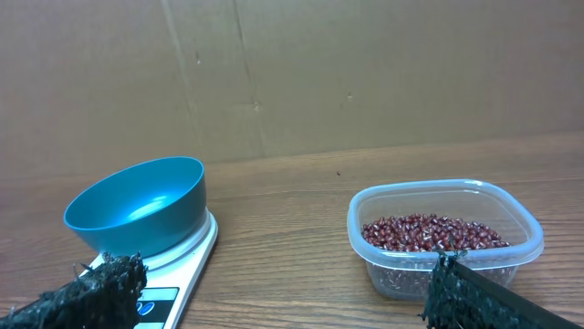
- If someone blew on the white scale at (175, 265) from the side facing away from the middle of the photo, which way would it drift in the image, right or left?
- Right.
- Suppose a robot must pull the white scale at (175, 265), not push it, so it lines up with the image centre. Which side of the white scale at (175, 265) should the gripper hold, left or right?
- Right.
